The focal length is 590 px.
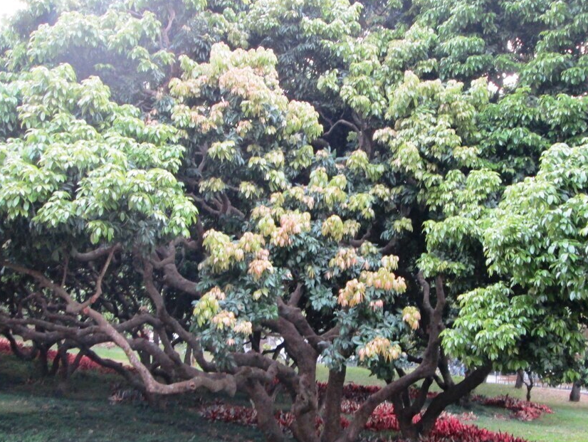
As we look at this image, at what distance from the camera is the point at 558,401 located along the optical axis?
25901 millimetres

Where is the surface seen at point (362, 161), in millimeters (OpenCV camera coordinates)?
(1058, -918, 8986)

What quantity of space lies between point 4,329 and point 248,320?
24.2 ft

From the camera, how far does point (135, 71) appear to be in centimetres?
951

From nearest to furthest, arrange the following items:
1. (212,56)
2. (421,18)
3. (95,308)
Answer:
(212,56)
(421,18)
(95,308)

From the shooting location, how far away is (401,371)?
31.2ft

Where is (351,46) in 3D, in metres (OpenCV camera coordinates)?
(0.96, -2.92, 9.76)

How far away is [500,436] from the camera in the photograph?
1274cm

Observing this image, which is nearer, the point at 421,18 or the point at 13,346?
the point at 421,18

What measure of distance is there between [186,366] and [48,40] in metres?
5.35

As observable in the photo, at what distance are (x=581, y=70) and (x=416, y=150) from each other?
2748 mm

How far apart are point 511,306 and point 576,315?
0.71 m

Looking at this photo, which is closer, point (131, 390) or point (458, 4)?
point (458, 4)

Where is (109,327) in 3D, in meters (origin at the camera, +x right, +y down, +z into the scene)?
(-2.52, 1.46, 8.29)

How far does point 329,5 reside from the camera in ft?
33.2

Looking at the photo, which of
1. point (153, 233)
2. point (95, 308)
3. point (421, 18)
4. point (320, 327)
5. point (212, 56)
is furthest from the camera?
point (95, 308)

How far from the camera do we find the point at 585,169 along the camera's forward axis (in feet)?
20.3

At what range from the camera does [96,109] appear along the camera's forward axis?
8.10 metres

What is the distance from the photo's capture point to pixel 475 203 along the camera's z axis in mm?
7850

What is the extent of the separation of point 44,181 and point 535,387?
29.0m

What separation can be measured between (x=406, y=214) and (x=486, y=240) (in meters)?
2.63

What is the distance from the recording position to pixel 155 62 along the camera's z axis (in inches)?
373

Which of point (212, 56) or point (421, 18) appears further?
point (421, 18)
